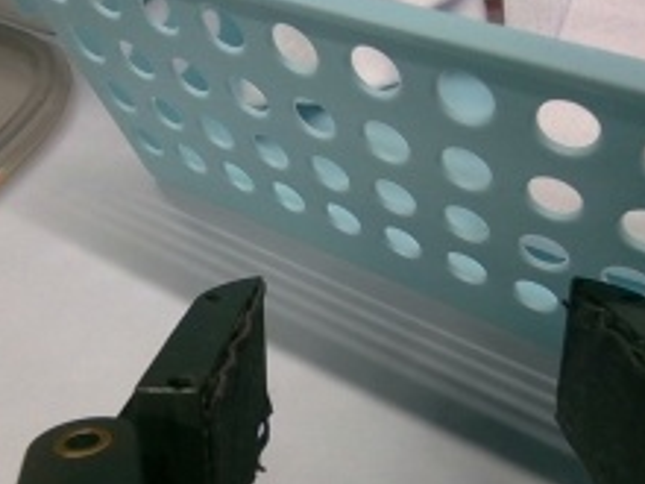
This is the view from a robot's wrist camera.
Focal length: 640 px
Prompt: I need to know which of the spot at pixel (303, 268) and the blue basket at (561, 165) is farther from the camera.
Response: spot at pixel (303, 268)

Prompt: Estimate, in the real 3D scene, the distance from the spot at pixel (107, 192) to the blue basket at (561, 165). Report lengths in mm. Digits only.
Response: 141

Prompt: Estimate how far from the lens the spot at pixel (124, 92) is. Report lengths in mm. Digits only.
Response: 155

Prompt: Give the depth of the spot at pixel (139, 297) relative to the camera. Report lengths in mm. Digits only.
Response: 167

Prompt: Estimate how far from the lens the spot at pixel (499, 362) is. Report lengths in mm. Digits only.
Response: 140

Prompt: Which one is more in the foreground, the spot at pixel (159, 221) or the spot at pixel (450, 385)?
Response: spot at pixel (450, 385)

